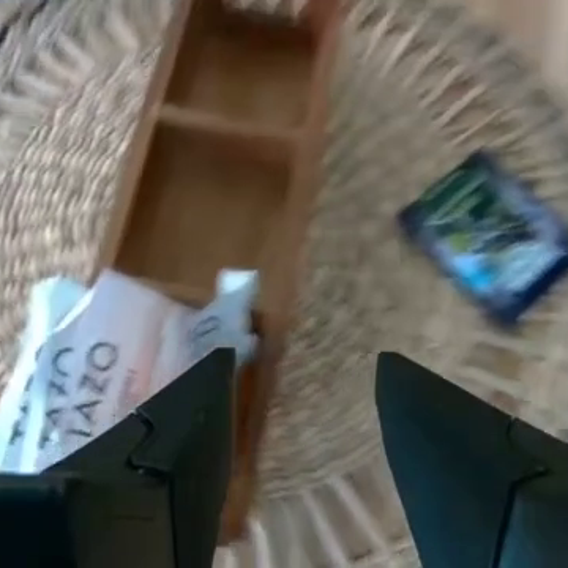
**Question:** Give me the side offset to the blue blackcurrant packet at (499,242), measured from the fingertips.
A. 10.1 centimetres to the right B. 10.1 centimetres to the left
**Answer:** A

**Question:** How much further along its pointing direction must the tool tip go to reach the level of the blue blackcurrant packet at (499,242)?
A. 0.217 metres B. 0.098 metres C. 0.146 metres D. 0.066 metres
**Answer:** C

